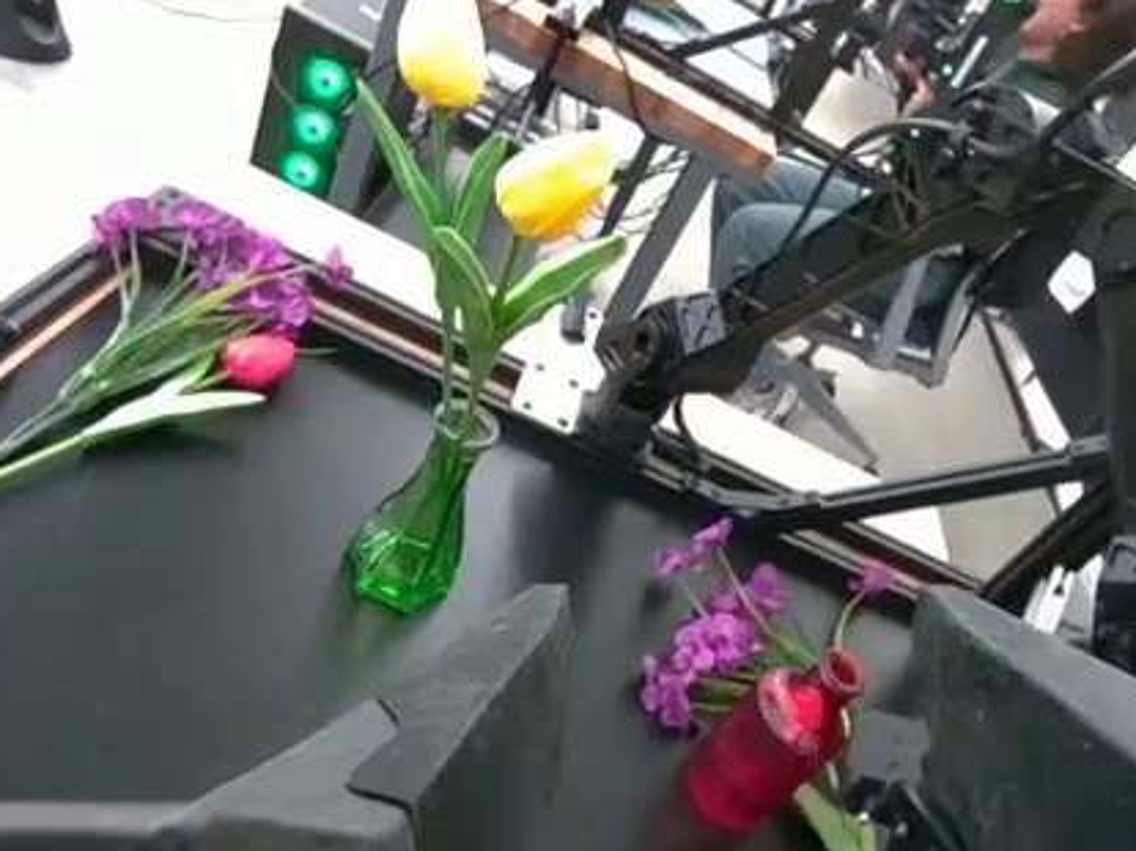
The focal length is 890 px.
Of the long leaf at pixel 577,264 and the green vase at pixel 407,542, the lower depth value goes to the long leaf.
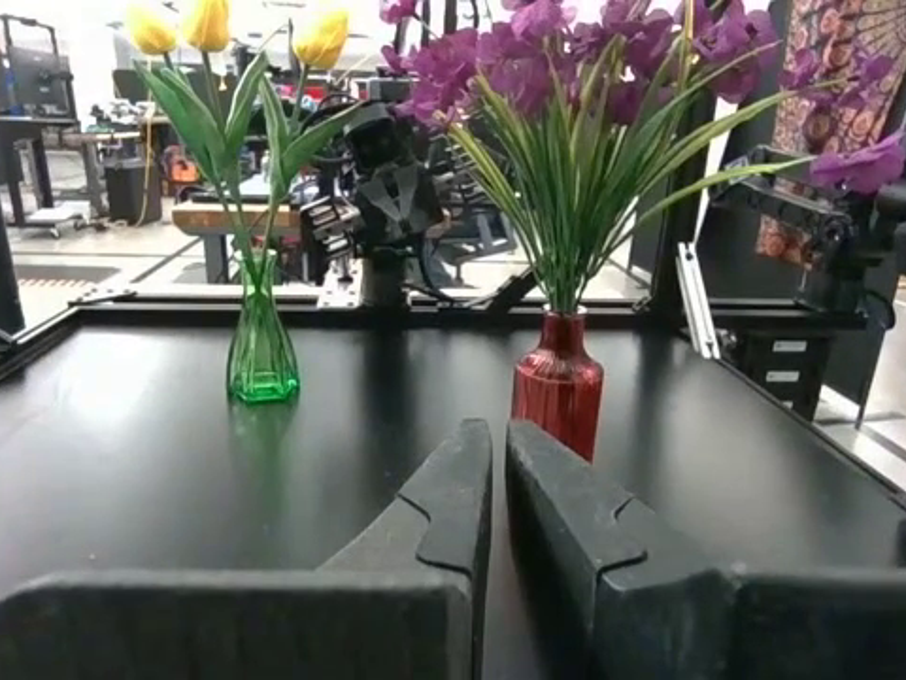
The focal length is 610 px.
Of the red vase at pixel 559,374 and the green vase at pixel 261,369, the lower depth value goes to the red vase.
